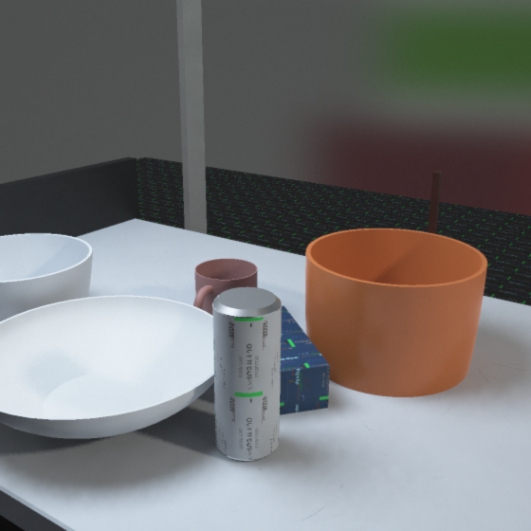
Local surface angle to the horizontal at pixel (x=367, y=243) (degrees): 90
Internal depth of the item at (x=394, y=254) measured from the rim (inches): 4
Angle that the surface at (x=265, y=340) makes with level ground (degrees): 90
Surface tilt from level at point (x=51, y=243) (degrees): 84
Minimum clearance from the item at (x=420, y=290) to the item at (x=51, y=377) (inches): 4
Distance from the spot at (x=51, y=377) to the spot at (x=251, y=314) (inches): 10
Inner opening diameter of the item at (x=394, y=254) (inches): 7
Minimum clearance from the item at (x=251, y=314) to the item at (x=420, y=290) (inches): 4
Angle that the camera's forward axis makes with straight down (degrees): 70
